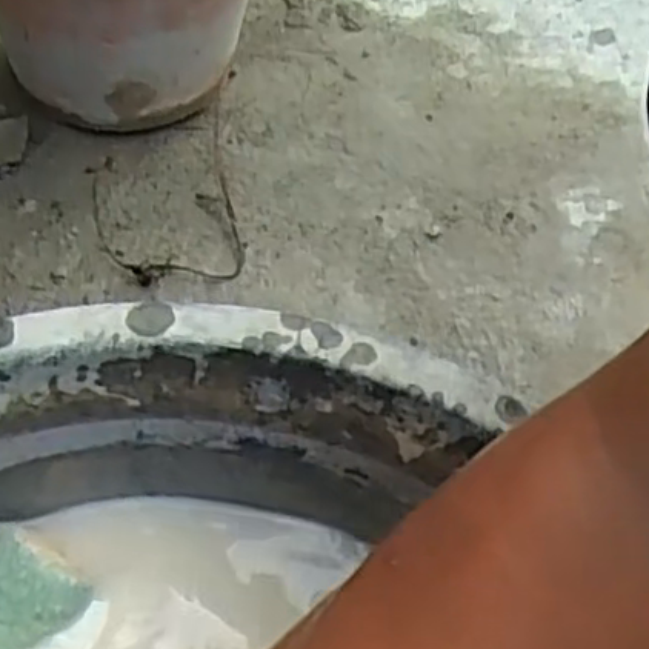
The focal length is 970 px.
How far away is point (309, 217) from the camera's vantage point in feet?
2.563

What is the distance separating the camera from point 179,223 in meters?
0.772

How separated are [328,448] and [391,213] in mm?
364

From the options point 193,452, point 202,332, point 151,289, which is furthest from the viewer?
point 151,289

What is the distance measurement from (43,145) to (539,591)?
61.4cm

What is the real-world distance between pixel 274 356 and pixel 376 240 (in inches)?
14.19

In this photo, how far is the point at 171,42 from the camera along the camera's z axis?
734 mm

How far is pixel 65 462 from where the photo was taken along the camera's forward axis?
18.19 inches

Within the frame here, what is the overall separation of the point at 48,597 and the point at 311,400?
148 mm

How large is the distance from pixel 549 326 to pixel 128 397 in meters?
0.394

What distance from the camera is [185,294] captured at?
0.732 metres

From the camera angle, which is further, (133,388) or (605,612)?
(133,388)

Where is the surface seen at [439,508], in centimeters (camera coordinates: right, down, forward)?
(3.7, 6.0, 33.0)

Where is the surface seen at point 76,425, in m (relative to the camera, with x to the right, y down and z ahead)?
(-0.117, 0.047, 0.455)

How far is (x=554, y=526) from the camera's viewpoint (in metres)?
0.304

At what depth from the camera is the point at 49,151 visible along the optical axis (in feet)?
2.604

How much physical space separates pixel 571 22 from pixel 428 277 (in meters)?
0.361

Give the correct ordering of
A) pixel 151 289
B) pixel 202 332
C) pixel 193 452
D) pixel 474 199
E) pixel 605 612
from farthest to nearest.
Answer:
pixel 474 199
pixel 151 289
pixel 193 452
pixel 202 332
pixel 605 612

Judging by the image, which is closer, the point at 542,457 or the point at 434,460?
the point at 542,457

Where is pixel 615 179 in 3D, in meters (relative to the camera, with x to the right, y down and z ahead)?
(0.244, -0.123, 0.832)

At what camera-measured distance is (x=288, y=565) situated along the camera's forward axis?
0.491 metres

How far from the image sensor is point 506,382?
719 millimetres

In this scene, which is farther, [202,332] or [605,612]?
[202,332]
